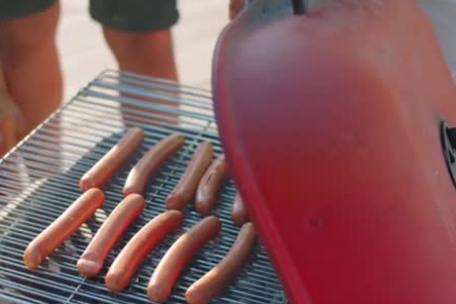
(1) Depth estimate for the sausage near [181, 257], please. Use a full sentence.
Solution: The range from the camera to the sausage near [181, 257] is 4.8 ft.
